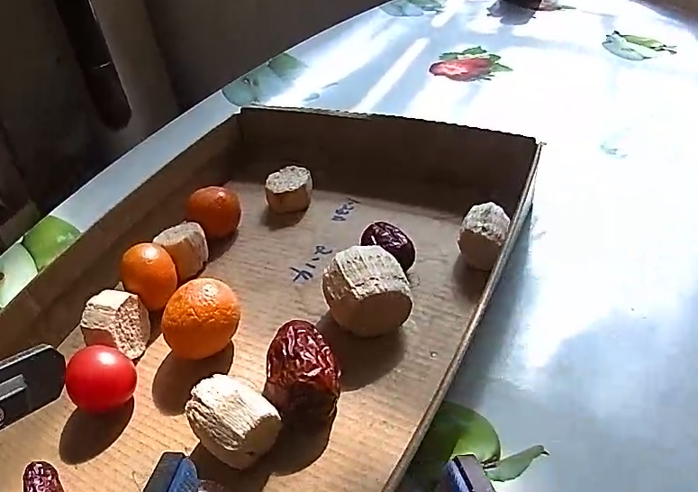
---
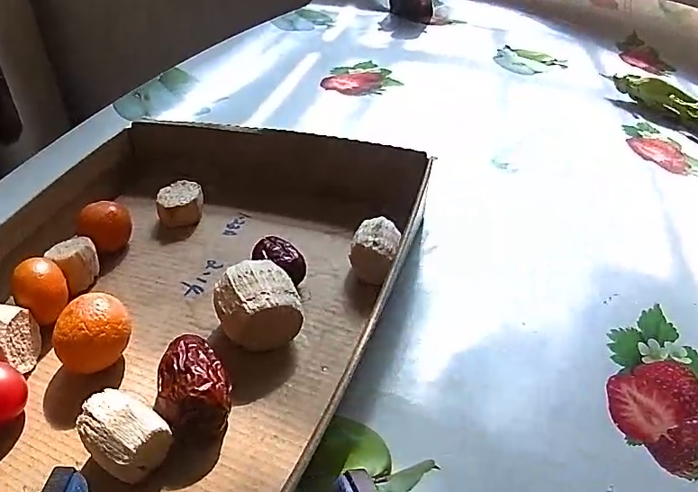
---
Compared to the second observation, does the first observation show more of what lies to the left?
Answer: yes
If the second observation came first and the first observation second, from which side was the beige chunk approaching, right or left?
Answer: left
